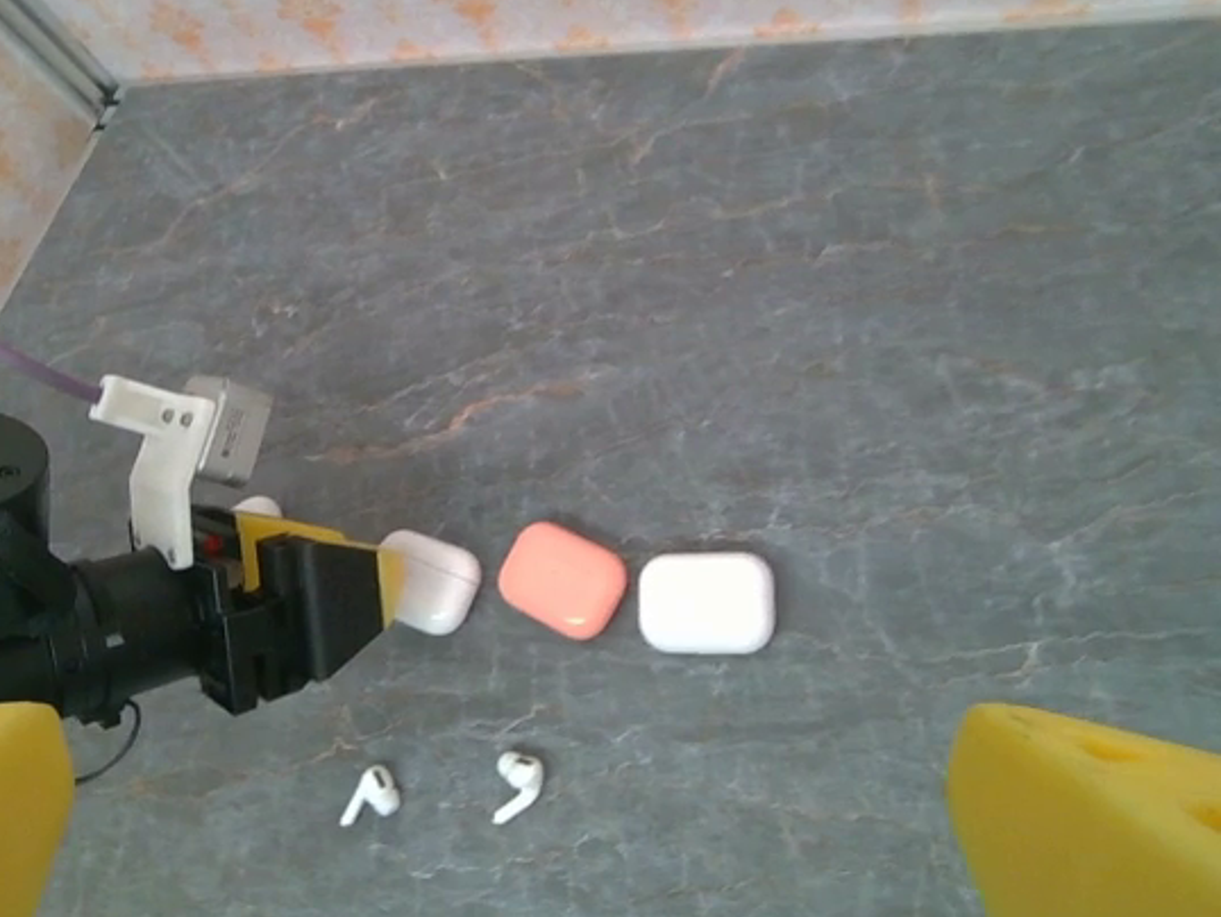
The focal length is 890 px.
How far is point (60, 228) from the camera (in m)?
0.743
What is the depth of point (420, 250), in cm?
57.6
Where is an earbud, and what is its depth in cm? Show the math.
Location: (523, 770)
Edge pixels: (516, 815), (521, 754)
Size in the image = sqrt((521 - 516)**2 + (815 - 754)**2) = 61 px
True size ~ 2.6 cm
Distance = focal length * true size / size in the image = 890 * 2.6 / 61 = 37.9 cm
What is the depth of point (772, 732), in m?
0.374
